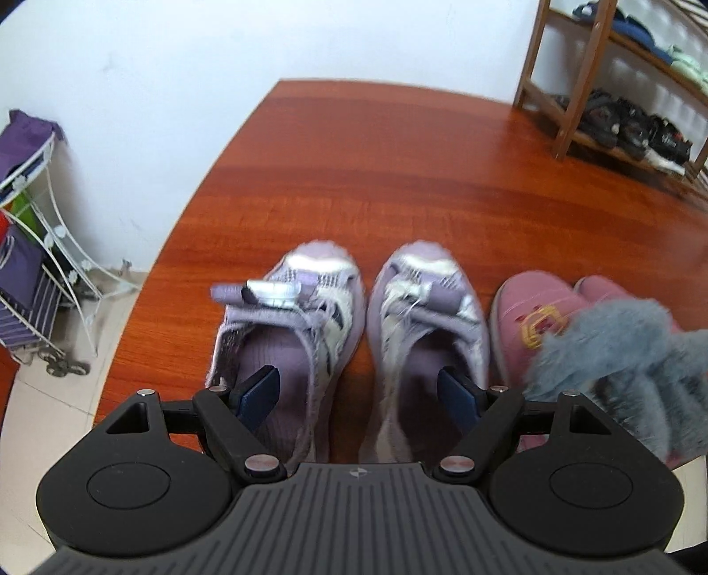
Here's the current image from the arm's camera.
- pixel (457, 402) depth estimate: 113mm
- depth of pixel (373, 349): 228mm
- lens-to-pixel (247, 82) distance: 576mm
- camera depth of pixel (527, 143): 467mm
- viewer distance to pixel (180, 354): 223mm
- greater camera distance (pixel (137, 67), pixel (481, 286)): pixel (137, 67)
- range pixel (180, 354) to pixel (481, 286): 254mm
